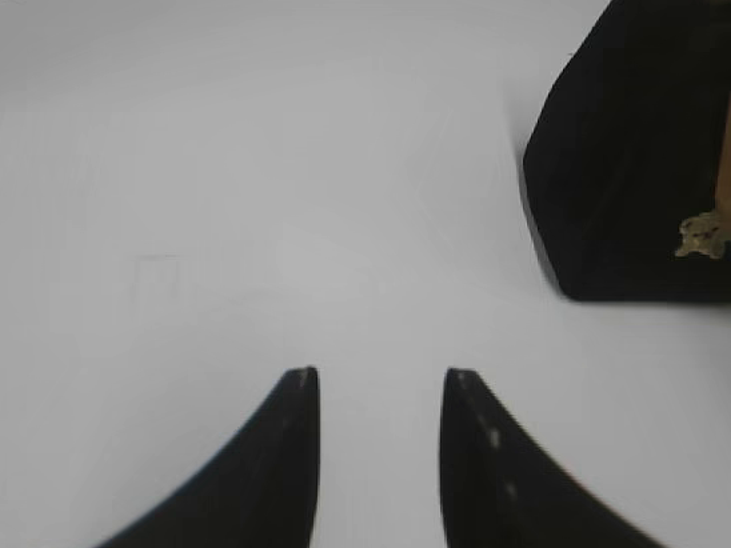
i need the depth for the point at [438, 316]
(in mm) No need to be exact.
about 339 mm
Work out how far the point at [187, 400] is from the camera's viewpoint. (in mm) No need to be exact.
about 305 mm
Of the point at [170, 118] and the point at [568, 459], which one is farther from the camera?
the point at [170, 118]
